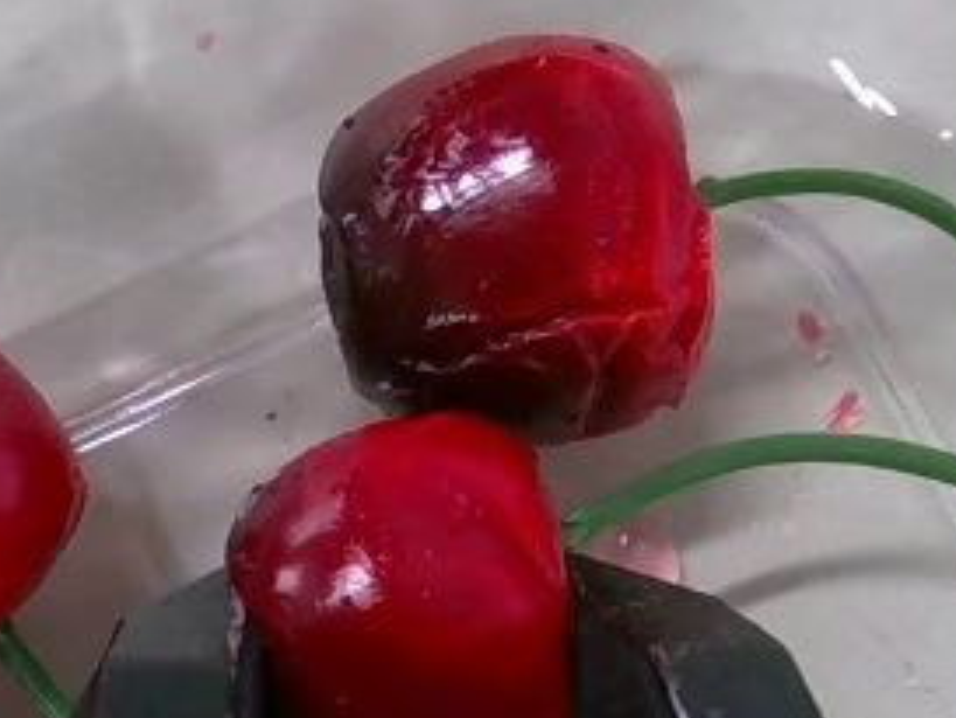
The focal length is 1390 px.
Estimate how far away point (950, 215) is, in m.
0.12
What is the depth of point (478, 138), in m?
0.10
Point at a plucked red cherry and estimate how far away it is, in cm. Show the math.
Position in the image: (509, 204)
Endpoints: (322, 249), (710, 230)
Size in the image = sqrt((710 - 322)**2 + (249 - 230)**2) = 388 px
Real size ~ 2.9 cm
Distance from the camera = focal length * real size / size in the image = 1390 * 2.9 / 388 = 10.4 cm
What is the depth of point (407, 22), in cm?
13.4
